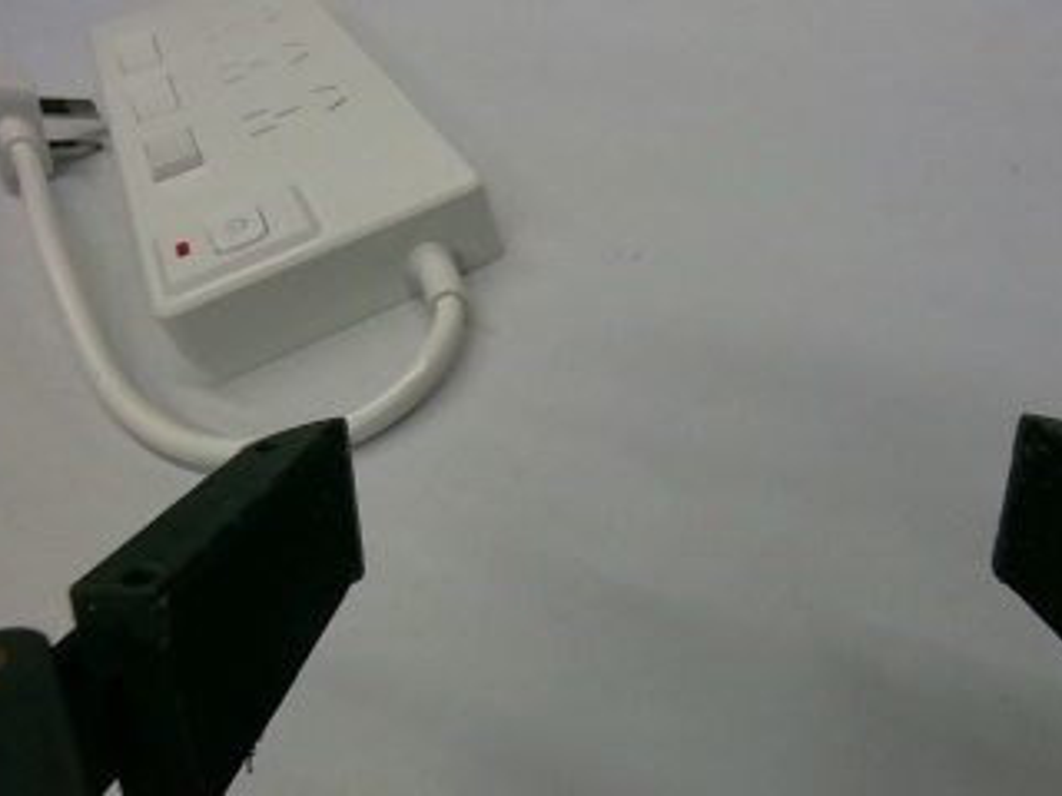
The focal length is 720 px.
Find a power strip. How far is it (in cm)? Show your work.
Pixel: (293, 174)
Edge pixels: (133, 213), (415, 112)
Size in pixels = sqrt((415 - 133)^2 + (213 - 112)^2) = 300 px
Real size: about 8.2 cm
Depth = focal length * real size / size in pixels = 720 * 8.2 / 300 = 19.7 cm
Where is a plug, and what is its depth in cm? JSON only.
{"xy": [11, 107], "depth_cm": 24.2}
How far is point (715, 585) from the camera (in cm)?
13.4
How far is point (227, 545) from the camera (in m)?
0.066
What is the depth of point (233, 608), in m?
0.067
